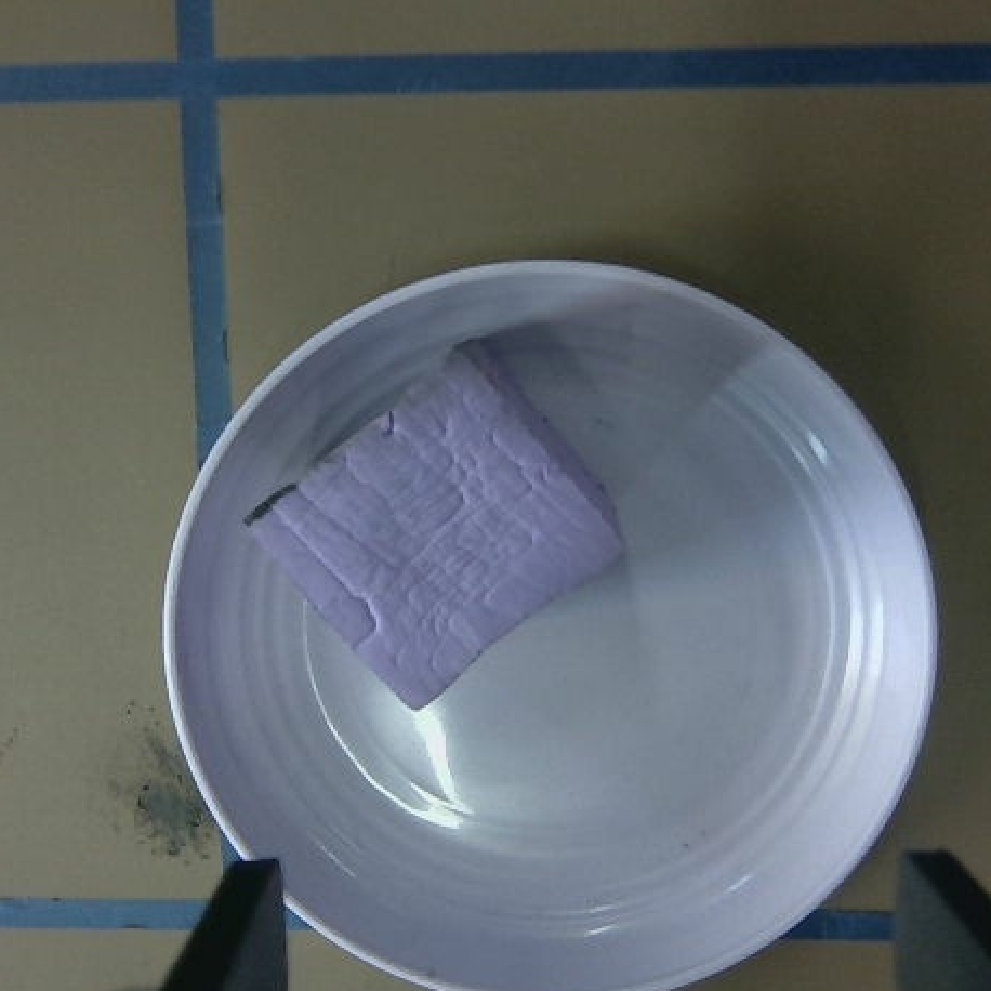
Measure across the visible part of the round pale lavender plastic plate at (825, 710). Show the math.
Physical size ≈ 19.7 cm
Edges: (163, 635), (935, 635)
Size in pixels = 935 - 163 = 772 px
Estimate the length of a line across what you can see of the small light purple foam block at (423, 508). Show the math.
Physical size ≈ 5.6 cm
Edges: (361, 429), (517, 626)
Size in pixels = √((517 - 361)² + (626 - 429)²) = 251 px
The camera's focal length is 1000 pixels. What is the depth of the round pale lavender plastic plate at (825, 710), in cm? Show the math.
Depth = focal length × physical size / size in pixels = 1000 × 19.7 / 772 = 25.5 cm
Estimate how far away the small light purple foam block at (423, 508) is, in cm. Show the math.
Depth = focal length × physical size / size in pixels = 1000 × 5.6 / 251 = 22.3 cm
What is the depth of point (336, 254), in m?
0.267
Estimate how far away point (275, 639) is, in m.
0.276
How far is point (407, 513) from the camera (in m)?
0.221
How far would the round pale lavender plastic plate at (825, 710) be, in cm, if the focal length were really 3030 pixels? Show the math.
Depth = focal length × physical size / size in pixels = 3030 × 19.7 / 772 = 77.3 cm
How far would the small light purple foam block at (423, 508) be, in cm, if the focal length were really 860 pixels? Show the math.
Depth = focal length × physical size / size in pixels = 860 × 5.6 / 251 = 19.2 cm
